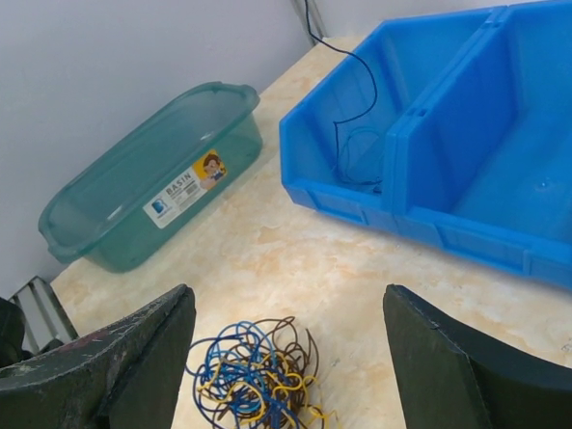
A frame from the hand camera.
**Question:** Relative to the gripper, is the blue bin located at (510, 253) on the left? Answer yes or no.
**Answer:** No.

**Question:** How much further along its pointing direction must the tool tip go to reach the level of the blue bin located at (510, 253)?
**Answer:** 10.2 centimeters.

